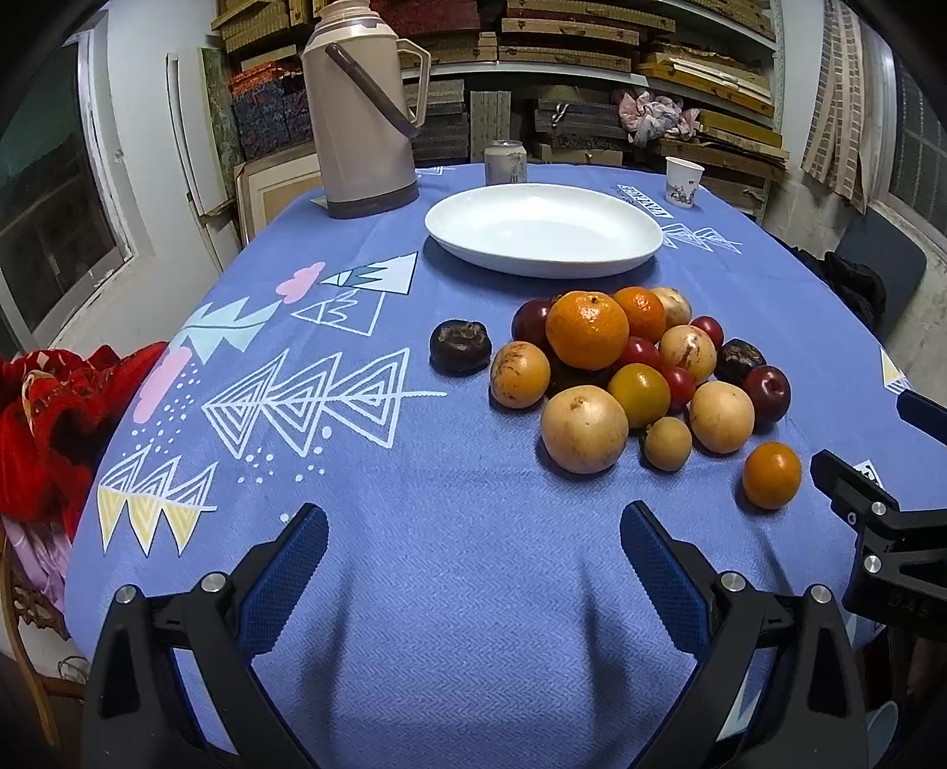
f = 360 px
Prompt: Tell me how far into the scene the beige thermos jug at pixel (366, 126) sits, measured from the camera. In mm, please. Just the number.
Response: 387

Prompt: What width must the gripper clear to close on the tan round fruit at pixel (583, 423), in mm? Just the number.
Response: 43

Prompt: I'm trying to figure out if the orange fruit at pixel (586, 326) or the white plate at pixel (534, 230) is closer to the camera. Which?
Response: orange fruit

